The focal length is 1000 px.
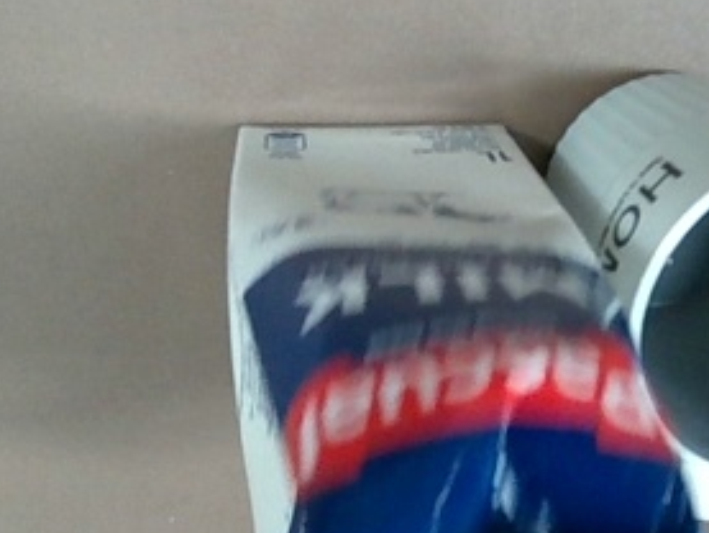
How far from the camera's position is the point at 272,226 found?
19.9cm

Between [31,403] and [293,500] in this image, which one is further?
[31,403]

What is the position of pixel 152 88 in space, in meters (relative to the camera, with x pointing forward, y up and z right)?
(0.276, 0.046, -0.052)

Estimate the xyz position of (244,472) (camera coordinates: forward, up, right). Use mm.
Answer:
(318, -65, -34)

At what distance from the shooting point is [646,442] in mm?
134

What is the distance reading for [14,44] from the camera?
0.889 ft

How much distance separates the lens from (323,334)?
156 mm

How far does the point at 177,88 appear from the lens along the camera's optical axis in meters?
0.276

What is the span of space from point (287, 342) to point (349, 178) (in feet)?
0.243

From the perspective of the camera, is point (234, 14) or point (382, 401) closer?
point (382, 401)

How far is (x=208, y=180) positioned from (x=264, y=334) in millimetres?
126

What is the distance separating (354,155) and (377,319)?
9.9cm

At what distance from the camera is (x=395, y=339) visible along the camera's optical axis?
0.149m

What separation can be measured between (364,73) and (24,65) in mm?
86

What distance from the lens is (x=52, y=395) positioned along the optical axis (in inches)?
12.03

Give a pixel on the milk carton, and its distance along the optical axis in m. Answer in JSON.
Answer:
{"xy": [428, 447], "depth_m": 0.132}

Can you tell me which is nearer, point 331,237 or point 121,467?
point 331,237

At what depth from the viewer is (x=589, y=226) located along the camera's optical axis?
23.4cm
